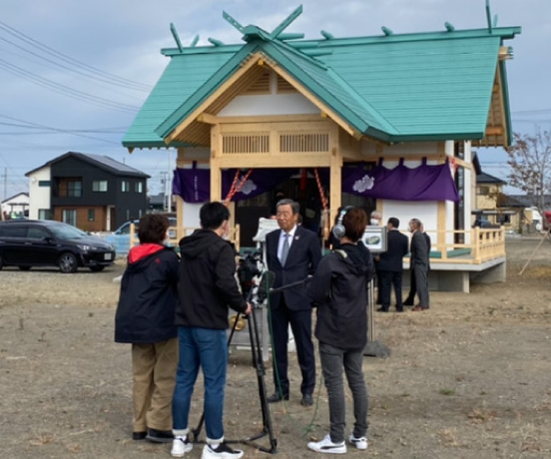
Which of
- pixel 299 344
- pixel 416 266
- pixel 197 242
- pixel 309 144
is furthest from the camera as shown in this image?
pixel 309 144

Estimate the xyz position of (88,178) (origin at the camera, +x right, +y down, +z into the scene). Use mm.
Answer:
(-15901, -4369, 65000)

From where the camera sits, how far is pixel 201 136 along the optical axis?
17936 mm

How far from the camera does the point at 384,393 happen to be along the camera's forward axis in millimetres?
7577

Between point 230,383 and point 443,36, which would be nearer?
point 230,383

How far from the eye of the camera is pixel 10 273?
21596 millimetres

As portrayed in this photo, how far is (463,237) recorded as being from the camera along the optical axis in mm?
20865

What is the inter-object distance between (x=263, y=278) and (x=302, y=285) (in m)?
0.91

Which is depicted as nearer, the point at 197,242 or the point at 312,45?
the point at 197,242

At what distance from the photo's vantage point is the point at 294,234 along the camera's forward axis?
725 centimetres

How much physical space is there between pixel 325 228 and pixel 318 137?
2001 millimetres

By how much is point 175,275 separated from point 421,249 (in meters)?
8.90

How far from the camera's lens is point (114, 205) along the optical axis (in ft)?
214

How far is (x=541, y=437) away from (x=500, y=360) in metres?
3.21

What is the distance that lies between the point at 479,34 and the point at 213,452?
1613cm

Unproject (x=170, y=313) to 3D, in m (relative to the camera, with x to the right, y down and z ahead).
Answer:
(-0.79, 0.64, 5.78)

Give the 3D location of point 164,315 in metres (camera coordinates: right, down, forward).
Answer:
(-0.84, 0.65, 5.75)

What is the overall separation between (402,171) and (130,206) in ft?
170

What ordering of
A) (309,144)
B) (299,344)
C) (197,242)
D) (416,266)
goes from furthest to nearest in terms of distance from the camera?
(309,144), (416,266), (299,344), (197,242)

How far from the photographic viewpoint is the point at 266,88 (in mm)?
17187

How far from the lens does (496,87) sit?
2070 cm

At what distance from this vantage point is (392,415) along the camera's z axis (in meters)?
6.75
